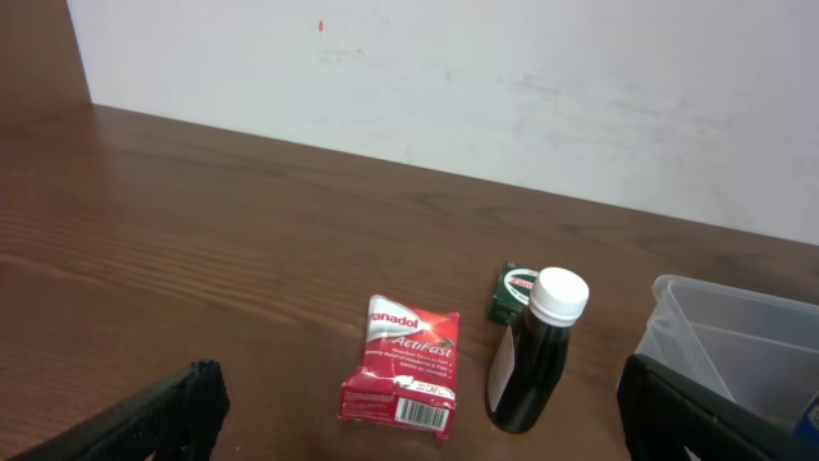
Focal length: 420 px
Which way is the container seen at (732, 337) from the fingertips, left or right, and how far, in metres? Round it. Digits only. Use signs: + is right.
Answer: +0.22
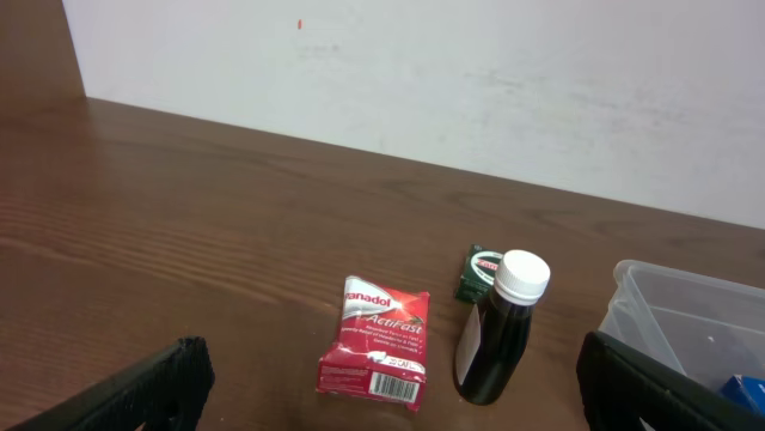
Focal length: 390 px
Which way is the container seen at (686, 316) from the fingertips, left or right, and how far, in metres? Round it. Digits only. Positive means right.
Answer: +0.22
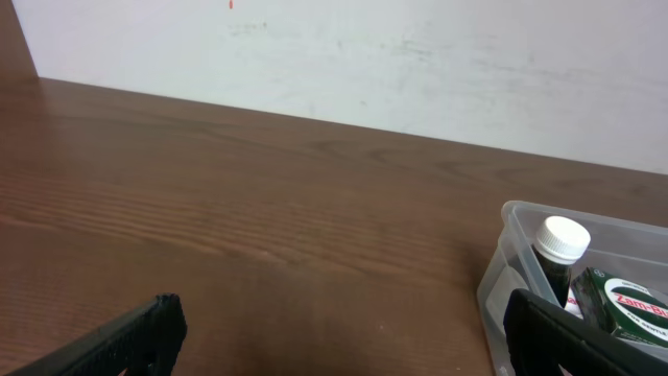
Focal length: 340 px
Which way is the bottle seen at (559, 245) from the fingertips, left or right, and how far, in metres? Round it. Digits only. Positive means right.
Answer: +0.15
